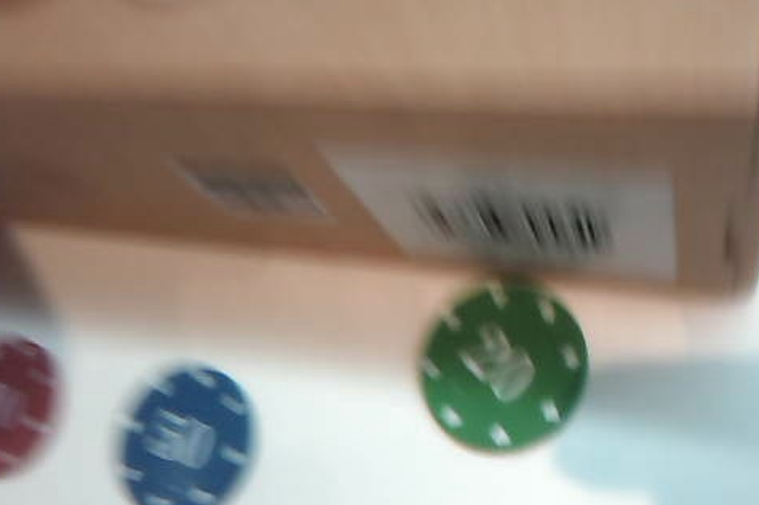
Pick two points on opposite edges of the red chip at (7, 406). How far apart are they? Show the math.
True size: about 3.7 cm
Edge pixels: (7, 337), (7, 475)
Size in the image = 475 - 337 = 138 px
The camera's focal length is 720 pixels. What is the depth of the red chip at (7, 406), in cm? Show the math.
Depth = focal length * true size / size in the image = 720 * 3.7 / 138 = 19.3 cm
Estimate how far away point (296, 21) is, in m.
0.102
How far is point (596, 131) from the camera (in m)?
0.102
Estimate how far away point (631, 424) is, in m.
0.147
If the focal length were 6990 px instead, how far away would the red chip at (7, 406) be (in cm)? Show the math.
Depth = focal length * true size / size in the image = 6990 * 3.7 / 138 = 187.4 cm
